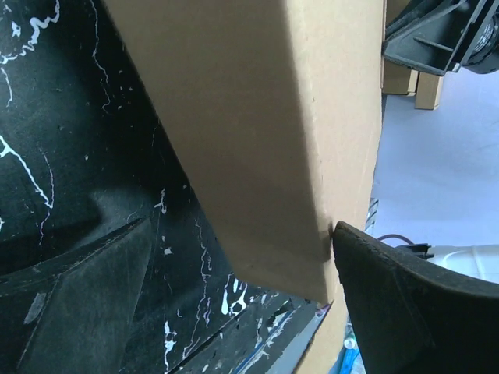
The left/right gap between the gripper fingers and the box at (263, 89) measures 8 mm to the right.
